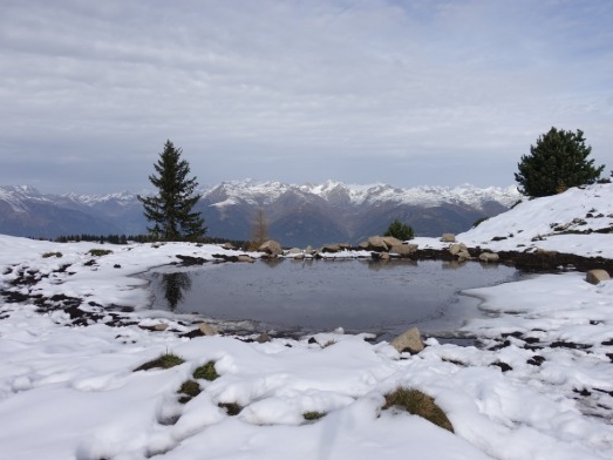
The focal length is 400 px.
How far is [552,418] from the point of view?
21.3 feet

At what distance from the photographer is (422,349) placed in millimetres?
10126

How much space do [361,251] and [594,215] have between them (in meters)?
17.8

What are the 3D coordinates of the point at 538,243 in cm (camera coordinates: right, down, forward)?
(1676, 99, 2919)

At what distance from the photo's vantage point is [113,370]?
8.14 metres

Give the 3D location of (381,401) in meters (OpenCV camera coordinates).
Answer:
(1.16, 2.68, 6.23)

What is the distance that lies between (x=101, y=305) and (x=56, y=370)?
7557 mm

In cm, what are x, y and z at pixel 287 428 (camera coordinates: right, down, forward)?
(-27, 283, 568)

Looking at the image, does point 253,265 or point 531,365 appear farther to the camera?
point 253,265

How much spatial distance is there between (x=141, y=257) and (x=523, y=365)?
24.2m

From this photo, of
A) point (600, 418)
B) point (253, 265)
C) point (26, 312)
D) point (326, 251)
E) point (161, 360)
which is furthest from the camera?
point (326, 251)

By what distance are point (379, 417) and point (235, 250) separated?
93.2 ft

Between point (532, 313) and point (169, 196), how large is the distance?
148 ft

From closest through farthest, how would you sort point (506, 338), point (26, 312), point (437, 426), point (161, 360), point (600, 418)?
point (437, 426)
point (600, 418)
point (161, 360)
point (506, 338)
point (26, 312)

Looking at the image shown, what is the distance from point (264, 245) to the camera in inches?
1314

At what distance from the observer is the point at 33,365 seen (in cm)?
851

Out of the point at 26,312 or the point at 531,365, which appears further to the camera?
the point at 26,312

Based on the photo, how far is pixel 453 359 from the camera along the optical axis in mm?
9565

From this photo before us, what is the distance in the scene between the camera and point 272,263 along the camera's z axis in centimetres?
2864

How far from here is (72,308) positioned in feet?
47.2

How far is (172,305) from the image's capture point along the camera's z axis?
1586 cm

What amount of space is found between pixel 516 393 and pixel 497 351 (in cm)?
280

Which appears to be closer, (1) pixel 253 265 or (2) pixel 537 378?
(2) pixel 537 378
